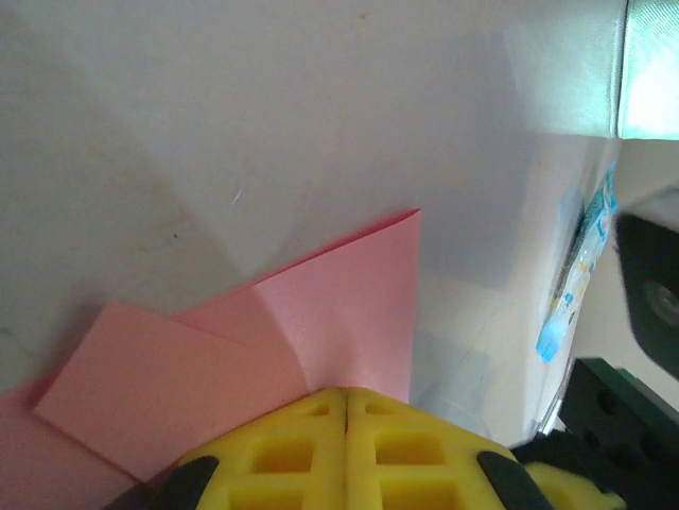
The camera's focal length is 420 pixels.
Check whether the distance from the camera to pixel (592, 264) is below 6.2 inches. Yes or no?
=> no
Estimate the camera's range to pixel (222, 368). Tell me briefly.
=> From where the picture was taken, pixel (222, 368) is about 2.6 inches away.
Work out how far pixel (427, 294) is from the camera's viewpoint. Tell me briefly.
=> Pixel (427, 294) has a depth from the camera of 5.0 inches.
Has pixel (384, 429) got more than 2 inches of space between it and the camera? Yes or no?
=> yes
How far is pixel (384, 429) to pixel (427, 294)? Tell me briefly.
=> The 3D distance between pixel (384, 429) and pixel (427, 294) comes to 2.4 inches.
